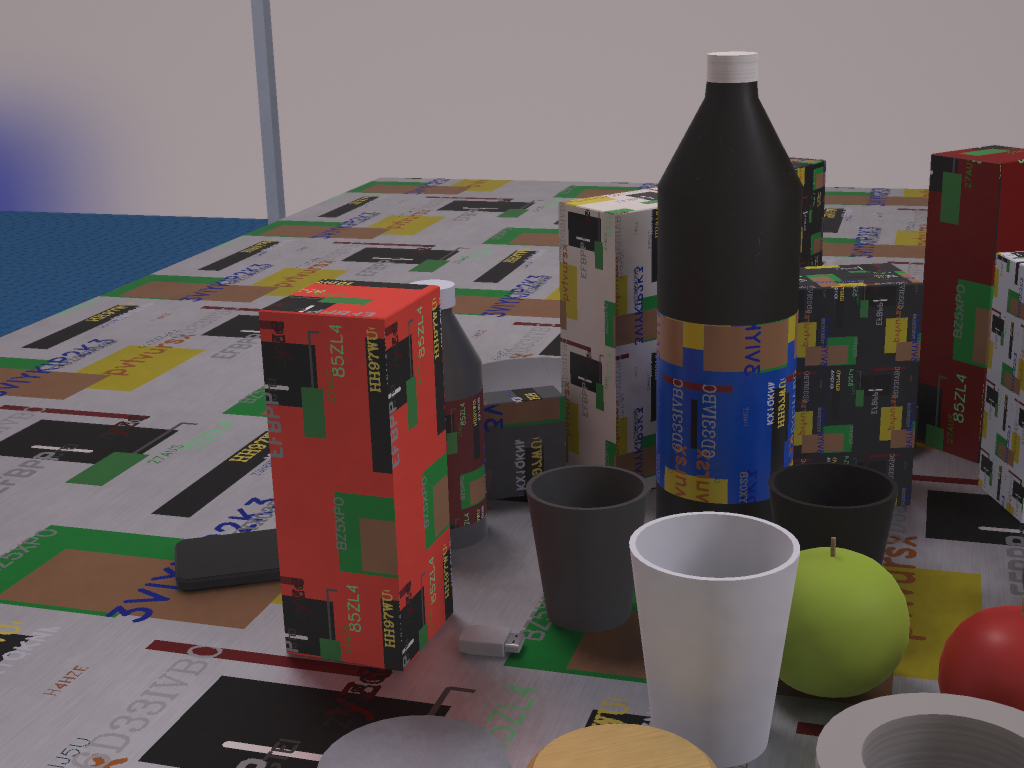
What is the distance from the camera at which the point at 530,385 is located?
1.195 metres

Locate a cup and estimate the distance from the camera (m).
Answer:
(586, 542), 0.774 m

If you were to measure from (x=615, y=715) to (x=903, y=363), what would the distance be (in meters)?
0.355

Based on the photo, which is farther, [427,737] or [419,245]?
[419,245]

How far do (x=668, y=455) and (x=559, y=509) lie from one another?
0.456ft

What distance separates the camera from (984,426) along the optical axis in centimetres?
98.0

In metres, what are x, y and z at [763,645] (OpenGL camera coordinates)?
(0.116, -0.120, -0.642)

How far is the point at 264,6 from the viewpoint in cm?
378.5

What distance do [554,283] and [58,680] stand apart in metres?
0.961

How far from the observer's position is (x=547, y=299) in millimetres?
1558

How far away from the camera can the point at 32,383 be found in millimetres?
1299

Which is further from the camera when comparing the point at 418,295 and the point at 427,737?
the point at 418,295

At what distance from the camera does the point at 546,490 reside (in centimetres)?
82.1

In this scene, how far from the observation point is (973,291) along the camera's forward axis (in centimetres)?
101.2

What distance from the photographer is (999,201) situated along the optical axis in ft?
3.218

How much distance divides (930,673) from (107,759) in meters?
0.426

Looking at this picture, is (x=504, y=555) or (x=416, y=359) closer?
(x=416, y=359)

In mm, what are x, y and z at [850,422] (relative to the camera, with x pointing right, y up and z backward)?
(228, -26, -943)
